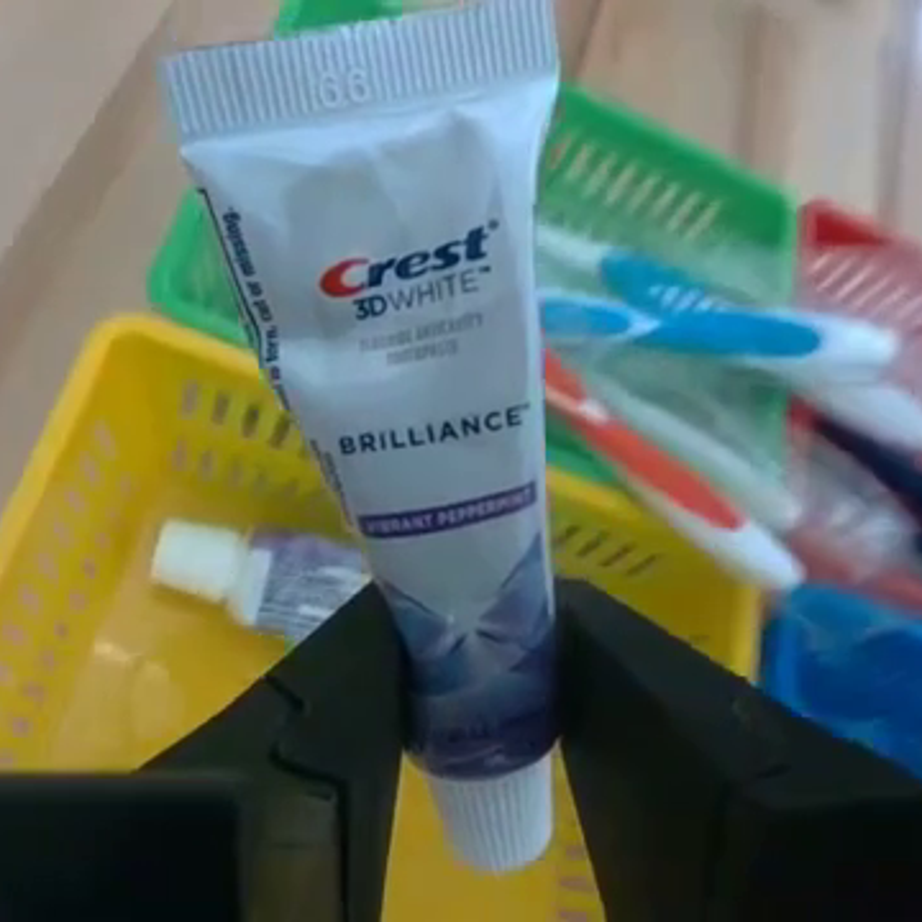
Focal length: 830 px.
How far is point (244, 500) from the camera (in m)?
0.21
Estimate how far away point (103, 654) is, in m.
0.19
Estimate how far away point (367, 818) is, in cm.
7.3
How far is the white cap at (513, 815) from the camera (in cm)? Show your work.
True size ≈ 1.4 cm
Edge pixels: (446, 828), (551, 808)
Apparent size = √((551 − 446)² + (828 − 808)²) = 107 px
Depth = focal length × true size ÷ apparent size = 830 × 1.4 ÷ 107 = 10.9 cm
